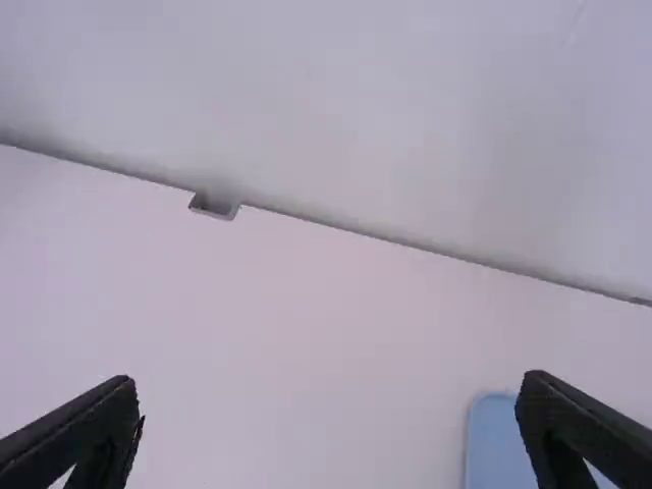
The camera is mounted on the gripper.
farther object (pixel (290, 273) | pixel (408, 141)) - Pixel (290, 273).
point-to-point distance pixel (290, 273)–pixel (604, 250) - 15 inches.
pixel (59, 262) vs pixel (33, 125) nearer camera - Pixel (59, 262).
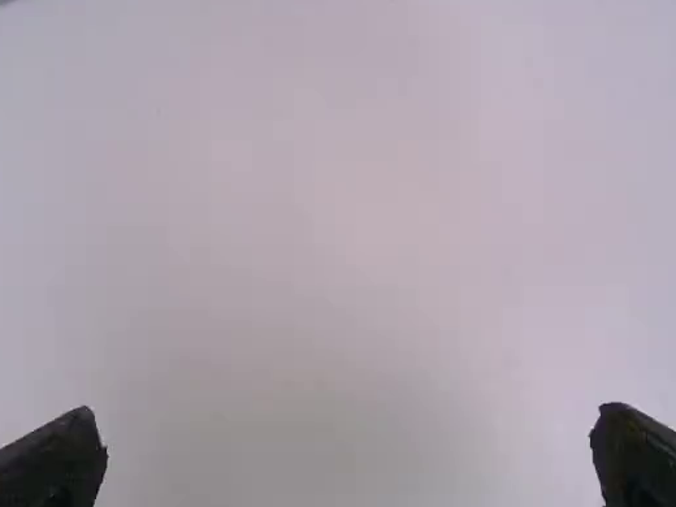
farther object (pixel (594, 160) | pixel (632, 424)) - Pixel (594, 160).
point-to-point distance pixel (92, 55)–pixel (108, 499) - 9 inches.
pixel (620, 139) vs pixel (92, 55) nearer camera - Pixel (620, 139).
